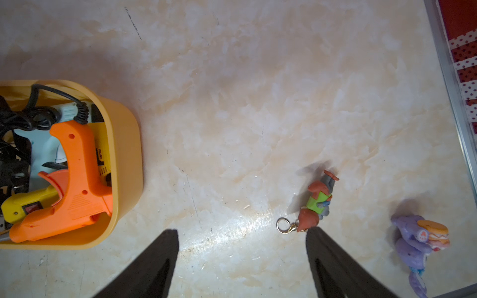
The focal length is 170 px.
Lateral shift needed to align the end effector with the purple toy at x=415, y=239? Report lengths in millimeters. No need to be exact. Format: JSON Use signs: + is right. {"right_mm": 222}
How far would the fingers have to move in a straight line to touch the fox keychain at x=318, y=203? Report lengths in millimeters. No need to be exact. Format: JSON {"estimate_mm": 160}
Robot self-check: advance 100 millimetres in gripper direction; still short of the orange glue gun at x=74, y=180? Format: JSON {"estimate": false}
